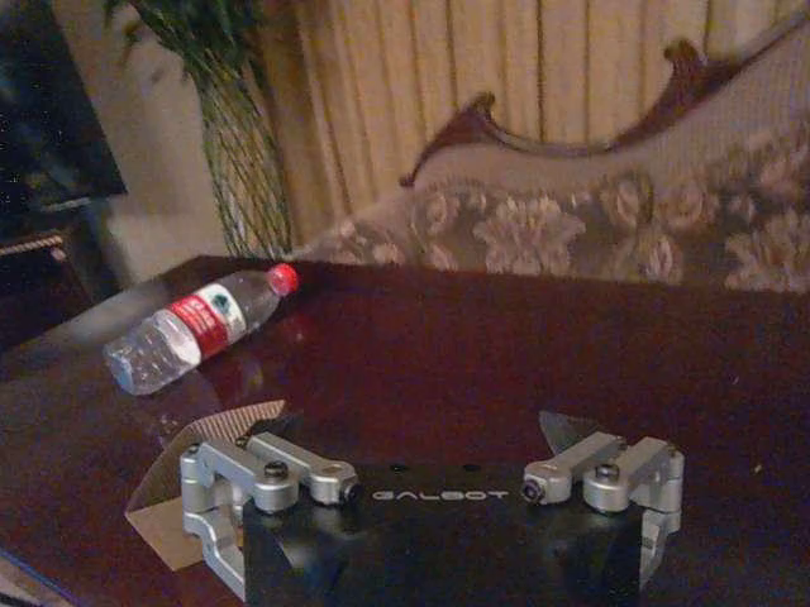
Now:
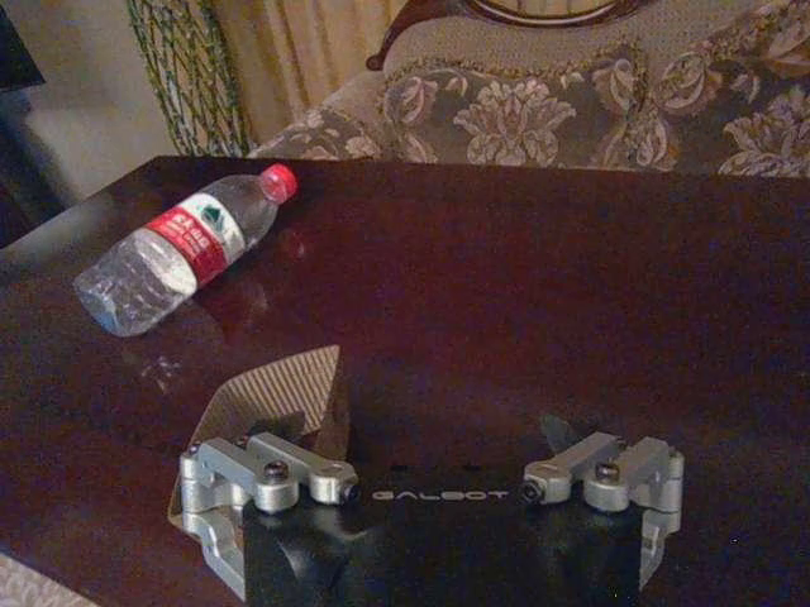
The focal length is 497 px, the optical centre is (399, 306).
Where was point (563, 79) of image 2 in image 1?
[573, 198]
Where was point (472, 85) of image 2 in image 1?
[490, 202]
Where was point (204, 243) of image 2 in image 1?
[210, 323]
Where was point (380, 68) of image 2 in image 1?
[411, 187]
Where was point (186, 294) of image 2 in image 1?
[192, 364]
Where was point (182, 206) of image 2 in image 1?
[199, 293]
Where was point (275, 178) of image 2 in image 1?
[280, 275]
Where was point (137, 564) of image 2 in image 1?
[103, 571]
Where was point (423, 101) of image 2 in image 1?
[445, 215]
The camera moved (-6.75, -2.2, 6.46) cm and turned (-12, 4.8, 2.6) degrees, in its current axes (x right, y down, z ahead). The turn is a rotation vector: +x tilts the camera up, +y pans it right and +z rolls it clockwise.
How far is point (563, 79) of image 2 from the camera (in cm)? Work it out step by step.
Match in image 1: (573, 198)
Lens distortion: small
Without the rotation = (573, 198) rotated by (12, -4.8, -2.6) degrees = (530, 79)
Shift in x = 530 - 563 = -33 px
Pixels from centre = 530 - 399 = 131 px
Depth = (focal length × move right - pixels from centre × move ahead) / shift = (497 × (-6.75) - 131 × 6.46) / (-33) = (-3354.75 - 846.26) / (-33) = -4201.01 / (-33) = 127.3 cm
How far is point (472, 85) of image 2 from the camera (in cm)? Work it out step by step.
Match in image 1: (490, 202)
Lens distortion: small
Without the rotation = (490, 202) rotated by (12, -4.8, -2.6) degrees = (445, 85)
Shift in x = 445 - 472 = -27 px
Pixels from centre = 445 - 399 = 46 px
Depth = (focal length × move right - pixels from centre × move ahead) / shift = (497 × (-6.75) - 46 × 6.46) / (-27) = (-3354.75 - 297.16) / (-27) = -3651.91 / (-27) = 135.3 cm
